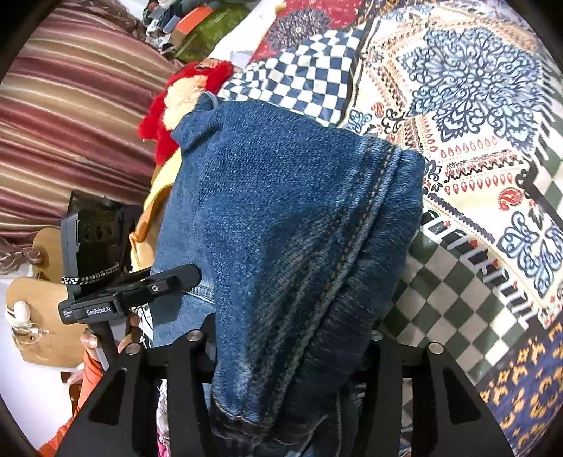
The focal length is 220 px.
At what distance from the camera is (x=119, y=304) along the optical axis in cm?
13.4

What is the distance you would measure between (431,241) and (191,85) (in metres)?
0.515

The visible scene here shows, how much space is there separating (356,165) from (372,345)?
6.9cm

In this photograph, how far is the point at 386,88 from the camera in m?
0.133

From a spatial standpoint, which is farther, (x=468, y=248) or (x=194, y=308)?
(x=194, y=308)

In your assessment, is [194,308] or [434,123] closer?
[434,123]

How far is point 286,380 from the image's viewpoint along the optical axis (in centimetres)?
6.3

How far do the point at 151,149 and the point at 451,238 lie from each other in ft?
5.436

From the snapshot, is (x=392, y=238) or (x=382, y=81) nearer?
(x=392, y=238)

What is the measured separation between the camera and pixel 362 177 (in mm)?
69

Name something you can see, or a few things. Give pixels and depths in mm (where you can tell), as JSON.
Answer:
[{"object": "denim", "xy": [282, 229], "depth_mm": 71}, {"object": "patterned bed cover", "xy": [475, 123]}]

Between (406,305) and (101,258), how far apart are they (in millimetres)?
232

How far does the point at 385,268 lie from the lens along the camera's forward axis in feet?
0.224

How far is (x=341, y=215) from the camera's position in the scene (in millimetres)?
68

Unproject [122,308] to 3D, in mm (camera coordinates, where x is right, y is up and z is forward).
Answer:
(-133, -59, 135)

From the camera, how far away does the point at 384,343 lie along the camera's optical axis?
7.1cm

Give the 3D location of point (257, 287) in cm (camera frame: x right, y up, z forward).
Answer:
(-0.8, -1.6, 6.7)

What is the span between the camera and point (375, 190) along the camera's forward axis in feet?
0.223
